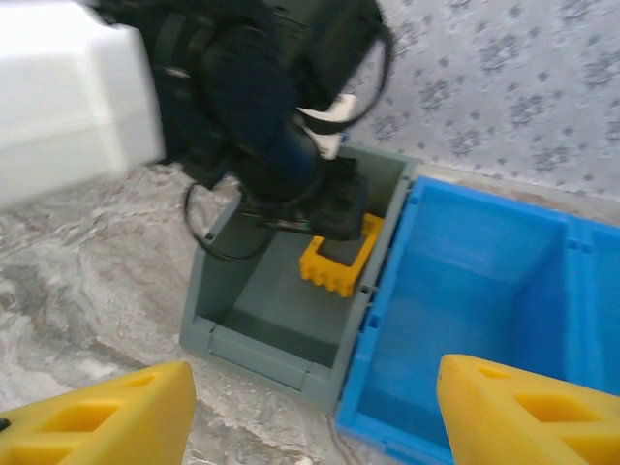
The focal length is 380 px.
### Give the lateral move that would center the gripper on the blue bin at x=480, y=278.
19.3 cm to the right

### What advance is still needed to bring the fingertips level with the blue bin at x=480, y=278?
29.6 cm

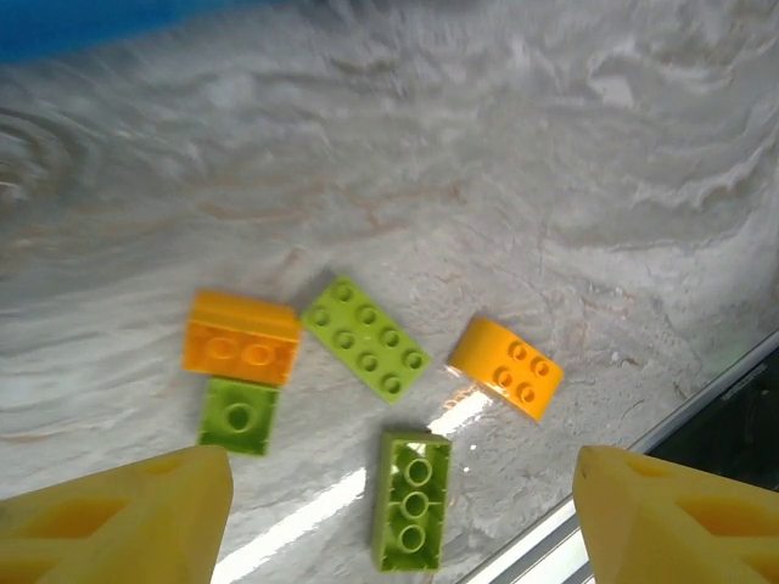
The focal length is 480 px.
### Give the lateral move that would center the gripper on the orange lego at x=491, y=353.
4.8 cm to the right

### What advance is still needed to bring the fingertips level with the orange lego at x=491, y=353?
14.7 cm

